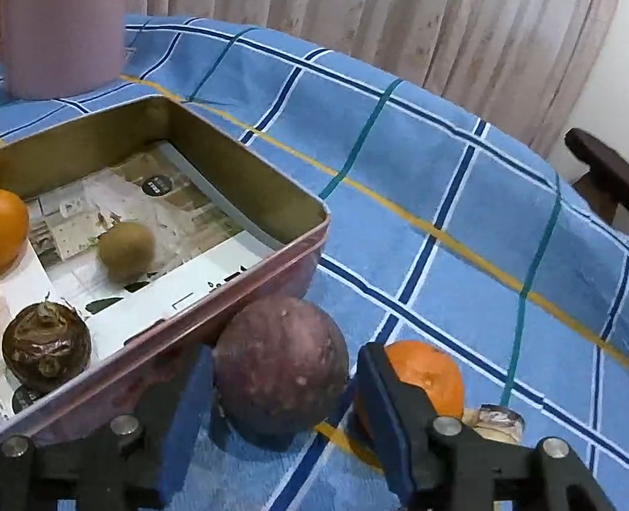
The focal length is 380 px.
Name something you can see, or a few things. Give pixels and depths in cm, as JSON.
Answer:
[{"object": "purple fruit", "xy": [281, 366], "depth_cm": 11.7}]

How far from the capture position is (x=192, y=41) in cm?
32.6

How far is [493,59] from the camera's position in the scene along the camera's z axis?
1337 millimetres

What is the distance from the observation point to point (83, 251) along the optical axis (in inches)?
6.83

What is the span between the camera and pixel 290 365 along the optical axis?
11.7 centimetres

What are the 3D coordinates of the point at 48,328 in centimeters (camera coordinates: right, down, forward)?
(-10.1, 2.9, 11.9)

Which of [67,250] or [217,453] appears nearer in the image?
[217,453]

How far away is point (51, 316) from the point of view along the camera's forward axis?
121mm

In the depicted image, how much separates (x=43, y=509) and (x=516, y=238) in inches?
11.11

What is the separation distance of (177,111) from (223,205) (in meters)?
0.068

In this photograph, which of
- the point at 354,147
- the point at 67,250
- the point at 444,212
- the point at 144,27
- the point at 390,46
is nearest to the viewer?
the point at 67,250

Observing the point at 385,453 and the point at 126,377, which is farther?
the point at 126,377

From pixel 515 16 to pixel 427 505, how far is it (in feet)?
5.800

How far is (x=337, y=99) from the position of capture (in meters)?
0.284

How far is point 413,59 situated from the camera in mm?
1144

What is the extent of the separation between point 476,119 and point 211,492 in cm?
30.0

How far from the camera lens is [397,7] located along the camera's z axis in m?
1.044

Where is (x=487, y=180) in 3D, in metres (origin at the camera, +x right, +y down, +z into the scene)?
(0.125, -0.053, 0.251)
